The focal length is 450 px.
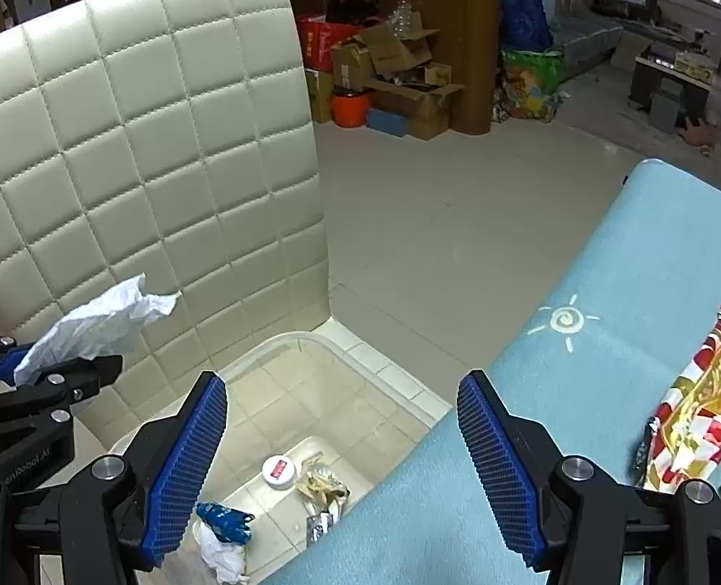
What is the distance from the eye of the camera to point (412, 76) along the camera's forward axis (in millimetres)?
1968

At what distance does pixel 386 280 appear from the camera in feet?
4.572

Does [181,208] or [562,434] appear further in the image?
[181,208]

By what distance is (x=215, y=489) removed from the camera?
47.5cm

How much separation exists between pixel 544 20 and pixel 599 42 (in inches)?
58.15

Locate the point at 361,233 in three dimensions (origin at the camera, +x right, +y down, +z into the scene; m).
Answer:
(0.004, -0.206, 1.566)

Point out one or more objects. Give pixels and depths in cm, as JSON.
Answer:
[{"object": "teal tablecloth", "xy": [559, 389], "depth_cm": 22.4}, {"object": "blue foil wrapper", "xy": [226, 523], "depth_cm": 41.7}, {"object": "red-and-gold wrapper", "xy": [703, 396], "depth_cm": 18.6}]

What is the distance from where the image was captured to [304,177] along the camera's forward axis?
1.589ft

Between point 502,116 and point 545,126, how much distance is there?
0.257m

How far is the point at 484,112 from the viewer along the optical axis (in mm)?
2068

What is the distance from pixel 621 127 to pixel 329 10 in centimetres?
186.2

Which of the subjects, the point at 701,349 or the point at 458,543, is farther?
the point at 701,349

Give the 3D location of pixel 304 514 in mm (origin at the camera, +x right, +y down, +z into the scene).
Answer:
(-60, 247, 449)

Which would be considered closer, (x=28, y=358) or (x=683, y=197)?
(x=28, y=358)

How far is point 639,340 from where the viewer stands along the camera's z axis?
0.798 ft

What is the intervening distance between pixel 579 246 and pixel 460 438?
59.01 inches

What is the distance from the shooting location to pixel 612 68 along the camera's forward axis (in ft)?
10.632

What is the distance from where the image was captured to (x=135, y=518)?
0.065 metres
